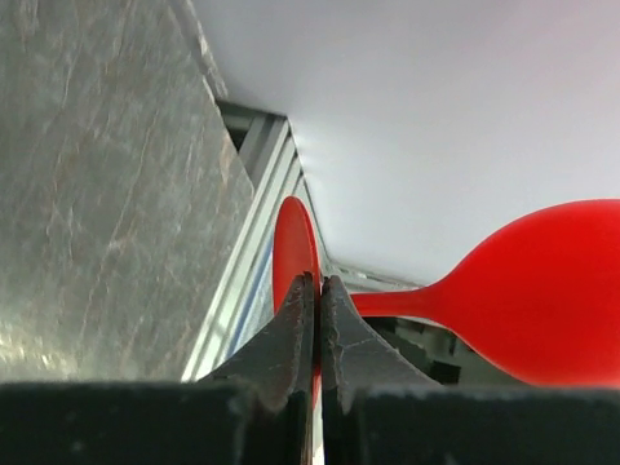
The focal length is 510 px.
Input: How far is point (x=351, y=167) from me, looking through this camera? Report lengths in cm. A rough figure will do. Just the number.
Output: 45
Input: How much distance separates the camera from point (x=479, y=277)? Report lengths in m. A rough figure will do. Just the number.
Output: 0.18
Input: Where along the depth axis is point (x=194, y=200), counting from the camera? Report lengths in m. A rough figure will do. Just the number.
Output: 0.30
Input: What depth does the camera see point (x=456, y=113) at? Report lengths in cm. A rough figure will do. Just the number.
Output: 33
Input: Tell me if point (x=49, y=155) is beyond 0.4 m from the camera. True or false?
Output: false
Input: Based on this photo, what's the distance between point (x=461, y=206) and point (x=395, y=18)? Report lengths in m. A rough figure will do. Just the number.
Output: 0.22
